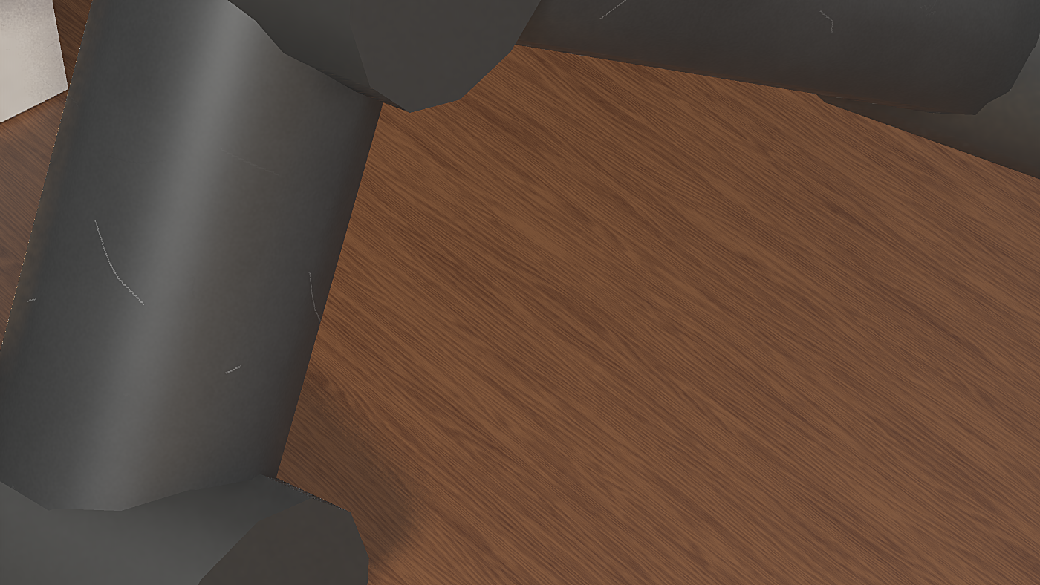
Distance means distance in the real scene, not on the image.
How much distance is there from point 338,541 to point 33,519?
0.061 m

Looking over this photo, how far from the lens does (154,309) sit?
0.554m

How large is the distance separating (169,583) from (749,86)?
6.465ft

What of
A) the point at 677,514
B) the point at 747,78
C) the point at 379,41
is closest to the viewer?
the point at 379,41

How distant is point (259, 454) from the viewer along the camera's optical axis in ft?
1.882

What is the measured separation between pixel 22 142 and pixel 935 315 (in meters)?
0.772

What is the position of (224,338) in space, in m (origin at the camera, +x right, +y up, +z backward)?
(-0.055, -0.009, -0.558)

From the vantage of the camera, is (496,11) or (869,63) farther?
(869,63)

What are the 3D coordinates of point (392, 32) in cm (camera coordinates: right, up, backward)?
(-2.3, 4.7, -53.7)

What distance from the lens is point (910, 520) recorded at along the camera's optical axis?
210.7 cm

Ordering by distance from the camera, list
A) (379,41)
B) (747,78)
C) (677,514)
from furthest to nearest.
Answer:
(677,514) > (747,78) > (379,41)

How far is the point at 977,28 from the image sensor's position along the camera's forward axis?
0.675 metres

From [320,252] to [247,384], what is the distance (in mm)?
29

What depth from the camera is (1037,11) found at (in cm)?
68.8

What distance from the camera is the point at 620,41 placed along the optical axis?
61.5 cm

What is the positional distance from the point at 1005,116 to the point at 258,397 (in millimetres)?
223

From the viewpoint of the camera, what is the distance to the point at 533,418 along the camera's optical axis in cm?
220.1

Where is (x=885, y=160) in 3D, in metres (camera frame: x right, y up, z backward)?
(0.295, 0.107, -2.408)

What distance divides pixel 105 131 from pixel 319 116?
0.040 m

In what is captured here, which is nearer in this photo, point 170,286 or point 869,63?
point 170,286

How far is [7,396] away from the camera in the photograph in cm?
57.0

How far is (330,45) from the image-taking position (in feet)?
1.750
